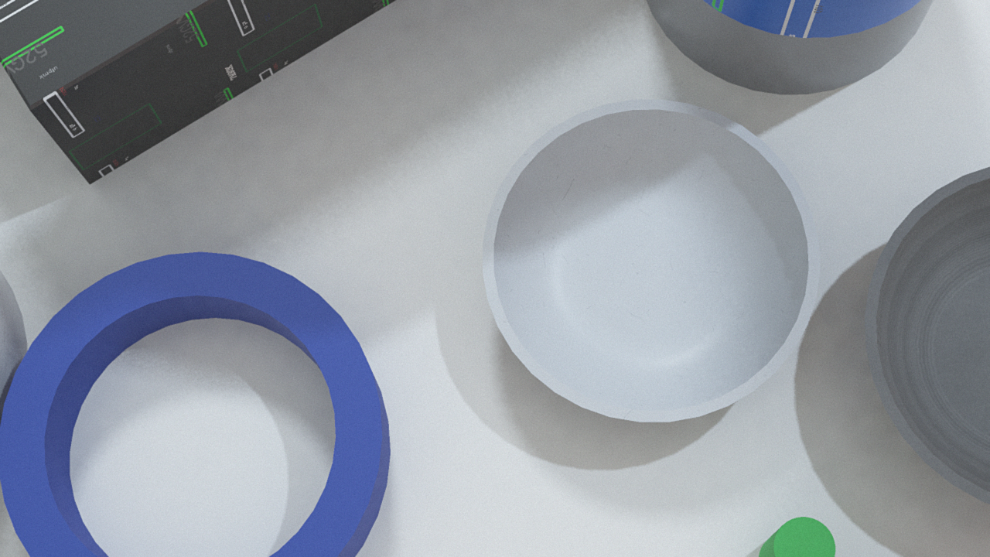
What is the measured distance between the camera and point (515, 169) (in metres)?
0.451

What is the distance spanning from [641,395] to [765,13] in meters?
0.105

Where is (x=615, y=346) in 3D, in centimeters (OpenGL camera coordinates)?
(3.3, -1.9, -45.6)

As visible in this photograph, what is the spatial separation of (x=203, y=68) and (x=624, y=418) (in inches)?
5.87

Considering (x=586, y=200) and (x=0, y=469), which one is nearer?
(x=0, y=469)

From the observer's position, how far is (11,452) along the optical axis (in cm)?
43.3

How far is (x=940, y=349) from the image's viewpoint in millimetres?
454

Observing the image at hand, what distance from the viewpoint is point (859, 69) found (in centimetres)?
47.0

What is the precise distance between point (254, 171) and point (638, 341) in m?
0.120

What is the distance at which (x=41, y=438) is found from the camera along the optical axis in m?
0.434

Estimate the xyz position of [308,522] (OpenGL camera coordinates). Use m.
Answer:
(-0.048, -0.062, -0.426)

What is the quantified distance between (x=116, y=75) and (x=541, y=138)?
114 millimetres

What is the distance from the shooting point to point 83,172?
46.8cm

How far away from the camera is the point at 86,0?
16.89 inches

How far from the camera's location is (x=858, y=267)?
1.524 feet

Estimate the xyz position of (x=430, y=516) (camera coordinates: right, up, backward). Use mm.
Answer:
(-17, -64, -449)

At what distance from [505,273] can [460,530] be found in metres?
0.070

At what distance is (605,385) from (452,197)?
0.072m

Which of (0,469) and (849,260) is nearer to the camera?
(0,469)

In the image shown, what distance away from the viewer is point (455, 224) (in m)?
0.472
